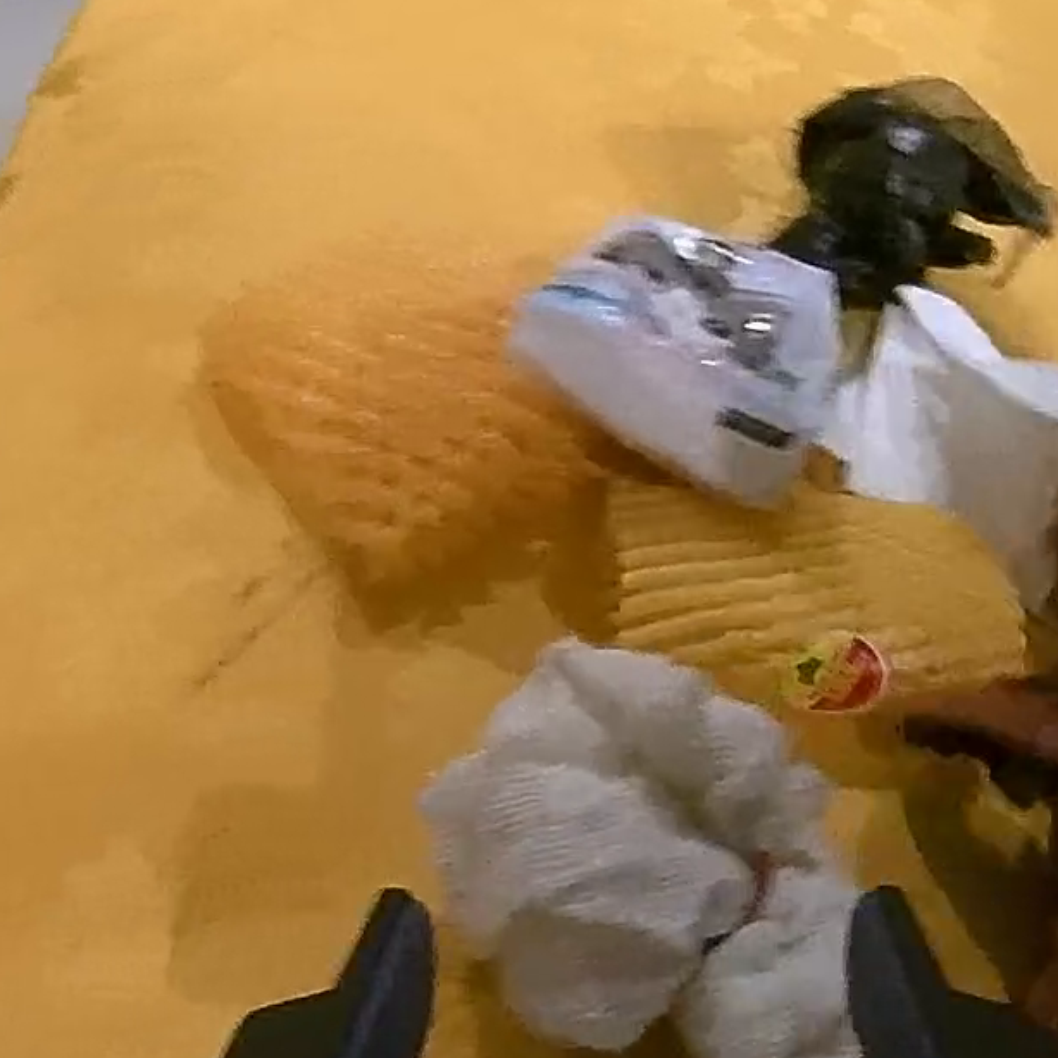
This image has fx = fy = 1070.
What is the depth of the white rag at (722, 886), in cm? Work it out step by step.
Real size ≈ 4.5 cm
Edge pixels: (634, 1043), (797, 753)
Size in pixels = √((797 − 634)² + (1043 − 753)²) = 333 px
Distance from the camera = focal length × real size ÷ size in pixels = 1070 × 4.5 ÷ 333 = 14.5 cm
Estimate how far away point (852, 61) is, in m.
0.327
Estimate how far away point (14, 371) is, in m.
0.195
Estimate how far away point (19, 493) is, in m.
0.181
